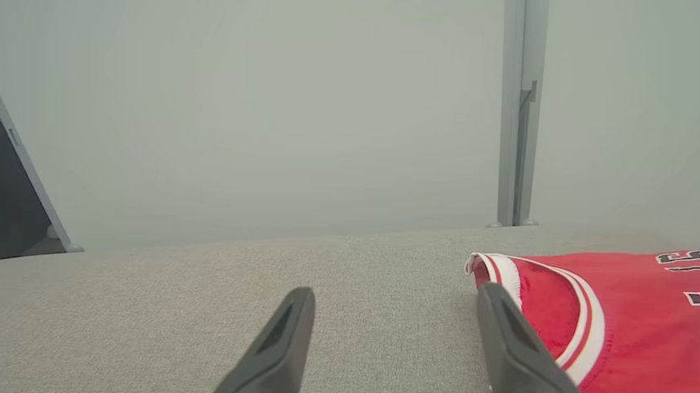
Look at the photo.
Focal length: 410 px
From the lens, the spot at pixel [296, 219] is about 0.872 m away.
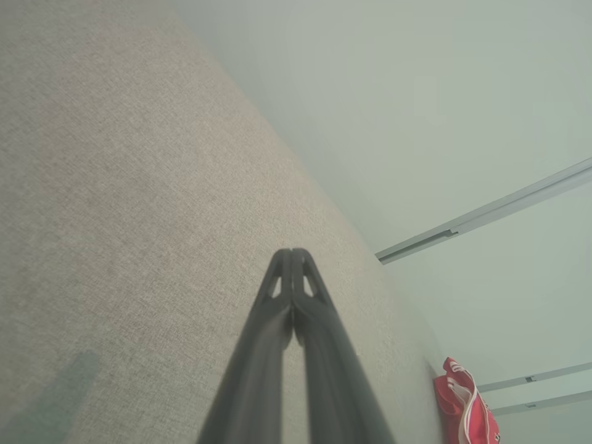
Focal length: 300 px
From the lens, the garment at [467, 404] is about 0.453 m away.
